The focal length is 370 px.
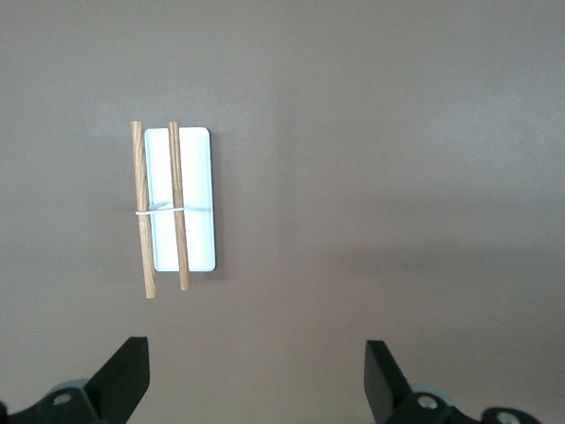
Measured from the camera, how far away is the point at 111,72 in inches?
23.23

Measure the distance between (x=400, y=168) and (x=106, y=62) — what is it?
0.501 meters

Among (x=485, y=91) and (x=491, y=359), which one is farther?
(x=491, y=359)

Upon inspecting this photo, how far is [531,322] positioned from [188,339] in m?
0.596

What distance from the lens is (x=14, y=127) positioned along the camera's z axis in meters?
0.607

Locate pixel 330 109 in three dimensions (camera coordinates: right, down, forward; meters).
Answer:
(0.076, -0.162, 0.586)

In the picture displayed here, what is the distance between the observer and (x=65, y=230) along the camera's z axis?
2.061 ft

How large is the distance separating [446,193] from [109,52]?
586mm

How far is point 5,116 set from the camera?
605mm

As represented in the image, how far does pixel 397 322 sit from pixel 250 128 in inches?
16.22

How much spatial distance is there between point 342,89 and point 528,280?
1.454 feet

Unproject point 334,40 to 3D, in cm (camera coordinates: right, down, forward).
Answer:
(8.0, -26.5, 57.2)

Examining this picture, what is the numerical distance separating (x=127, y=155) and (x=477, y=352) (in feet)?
2.251

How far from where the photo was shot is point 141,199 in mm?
490

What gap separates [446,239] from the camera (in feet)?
1.990

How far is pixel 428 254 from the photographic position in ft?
2.005

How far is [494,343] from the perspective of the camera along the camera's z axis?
62.8cm

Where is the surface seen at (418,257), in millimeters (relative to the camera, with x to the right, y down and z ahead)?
(227, 76, 613)

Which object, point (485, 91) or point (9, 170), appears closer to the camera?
point (485, 91)

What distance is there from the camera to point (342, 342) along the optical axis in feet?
2.091
